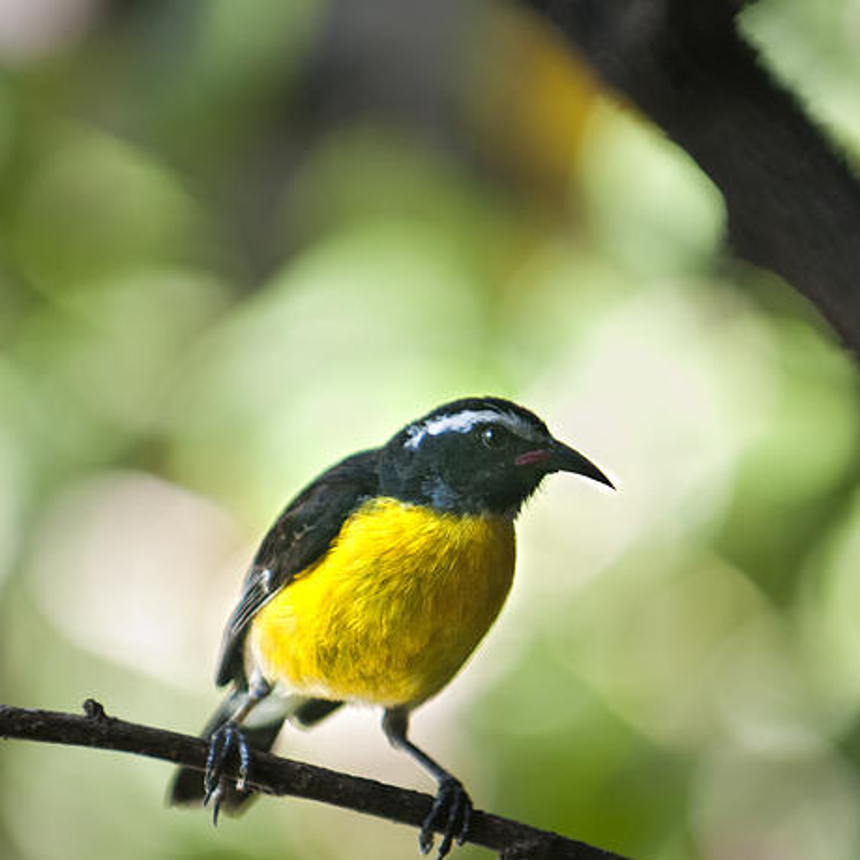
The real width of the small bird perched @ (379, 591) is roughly 4 cm.
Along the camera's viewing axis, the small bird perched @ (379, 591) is 43 cm out.
